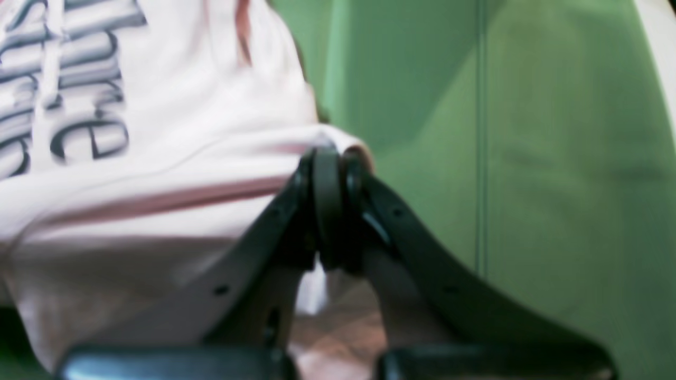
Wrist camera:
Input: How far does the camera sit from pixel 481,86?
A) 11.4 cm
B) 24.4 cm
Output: B)
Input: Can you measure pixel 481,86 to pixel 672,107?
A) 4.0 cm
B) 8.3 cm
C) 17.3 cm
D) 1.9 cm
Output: C)
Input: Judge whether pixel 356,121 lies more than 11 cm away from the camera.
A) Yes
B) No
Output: A)
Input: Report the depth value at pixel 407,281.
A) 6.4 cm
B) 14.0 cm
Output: A)
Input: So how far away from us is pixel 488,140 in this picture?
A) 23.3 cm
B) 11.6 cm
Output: A)
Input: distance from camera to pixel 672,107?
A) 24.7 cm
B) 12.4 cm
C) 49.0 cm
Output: A)
